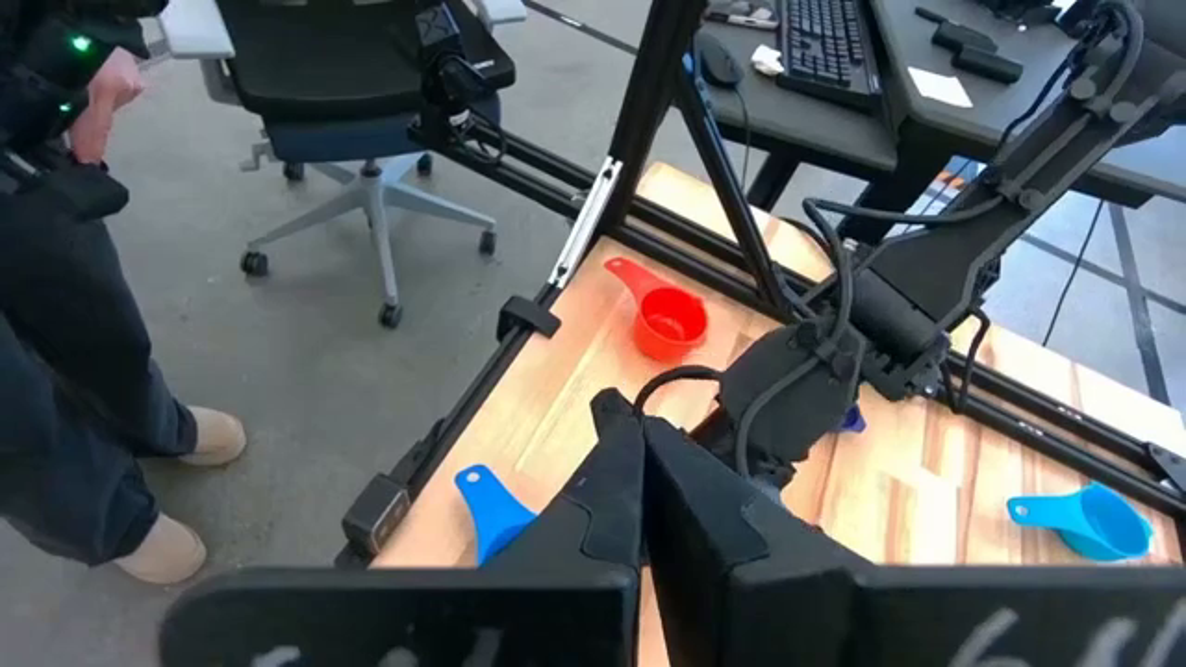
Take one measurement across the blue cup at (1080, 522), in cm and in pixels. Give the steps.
Actual size ≈ 7.2 cm
Edge pixels: (1068, 546), (1099, 485)
Apparent size = √((1099 - 1068)² + (546 - 485)²) = 68 px
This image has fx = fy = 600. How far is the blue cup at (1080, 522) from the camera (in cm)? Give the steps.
Distance = focal length · actual size / apparent size = 600 · 7.2 / 68 = 63.5 cm
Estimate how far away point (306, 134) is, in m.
1.148
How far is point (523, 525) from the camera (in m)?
0.461
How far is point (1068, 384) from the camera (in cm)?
75.5
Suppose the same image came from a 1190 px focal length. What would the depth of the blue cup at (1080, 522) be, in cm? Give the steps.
Distance = focal length · actual size / apparent size = 1190 · 7.2 / 68 = 126.0 cm
